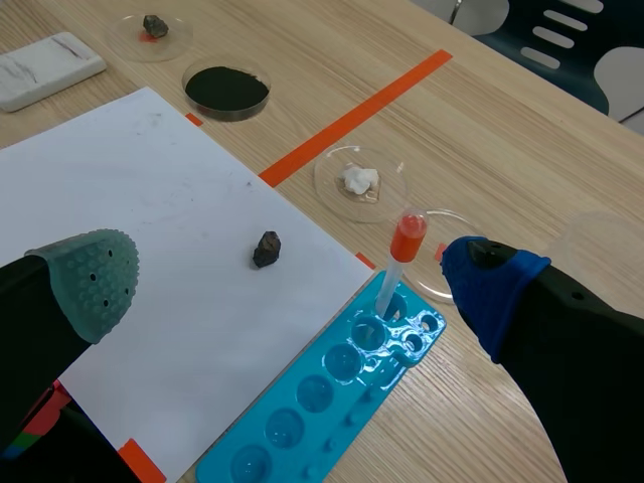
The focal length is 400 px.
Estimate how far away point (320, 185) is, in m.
0.366
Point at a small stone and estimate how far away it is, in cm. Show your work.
Position in the image: (267, 250)
Edges: (257, 268), (277, 234)
Span in pixels = √((277 - 257)² + (268 - 234)²) = 39 px
Actual span ≈ 3.1 cm
Distance = focal length · actual span / span in pixels = 400 · 3.1 / 39 = 31.8 cm
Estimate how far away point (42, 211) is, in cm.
31.0
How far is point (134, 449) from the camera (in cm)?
23.8
